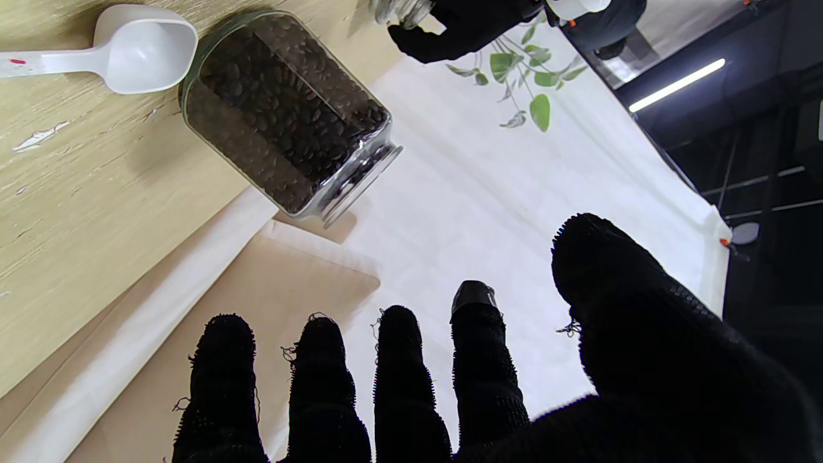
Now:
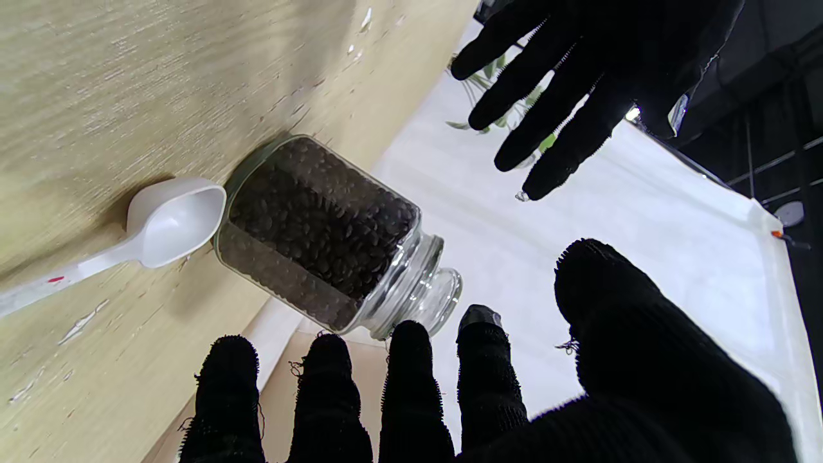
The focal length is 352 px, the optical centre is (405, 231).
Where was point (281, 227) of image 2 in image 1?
[251, 97]
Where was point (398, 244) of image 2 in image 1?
[362, 139]
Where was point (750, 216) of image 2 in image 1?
[706, 221]
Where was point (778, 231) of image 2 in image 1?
[726, 240]
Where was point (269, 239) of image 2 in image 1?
[237, 106]
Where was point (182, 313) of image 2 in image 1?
[143, 173]
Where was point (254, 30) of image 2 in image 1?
out of view
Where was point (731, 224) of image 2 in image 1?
[687, 224]
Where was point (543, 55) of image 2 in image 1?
out of view
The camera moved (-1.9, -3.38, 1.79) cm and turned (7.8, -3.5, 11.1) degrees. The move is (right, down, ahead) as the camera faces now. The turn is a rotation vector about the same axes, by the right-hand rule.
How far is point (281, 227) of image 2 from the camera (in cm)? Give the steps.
In image 1: (251, 97)
Lens distortion: small
With the camera's turn undone = (251, 97) rotated by (-7.8, 3.5, -11.1) degrees = (264, 180)
Parallax in y = 180 - 227 = -47 px
Pixels from centre = 180 - 231 = -51 px
Depth = (focal length · move down - pixels from centre · move ahead) / parallax = (352 · (-3.38) - (-51) · 1.79) / (-47) = (-1189.76 - (-91.29)) / (-47) = -1098.47 / (-47) = 23.4 cm
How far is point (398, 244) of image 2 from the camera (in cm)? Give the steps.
In image 1: (362, 139)
Lens distortion: small
With the camera's turn undone = (362, 139) rotated by (-7.8, 3.5, -11.1) degrees = (373, 196)
Parallax in y = 196 - 244 = -48 px
Pixels from centre = 196 - 231 = -35 px
Depth = (focal length · move down - pixels from centre · move ahead) / parallax = (352 · (-3.38) - (-35) · 1.79) / (-48) = (-1189.76 - (-62.65)) / (-48) = -1127.11 / (-48) = 23.5 cm
